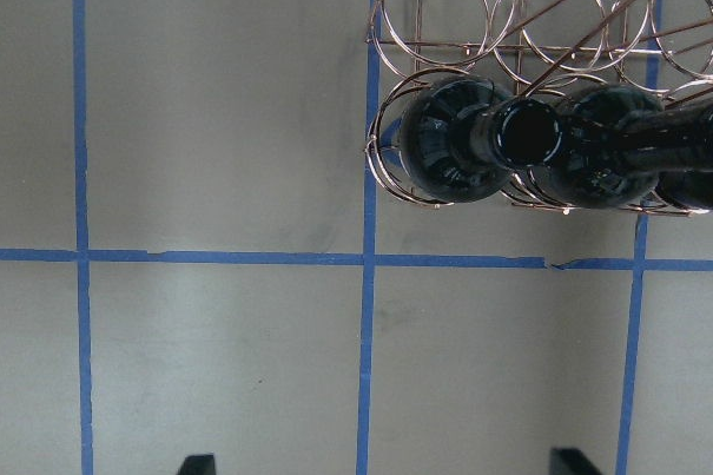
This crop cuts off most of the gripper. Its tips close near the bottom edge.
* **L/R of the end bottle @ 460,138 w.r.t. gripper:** right
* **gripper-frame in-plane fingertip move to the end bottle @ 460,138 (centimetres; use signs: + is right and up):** (5, 11)
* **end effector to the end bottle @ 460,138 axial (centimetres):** 12
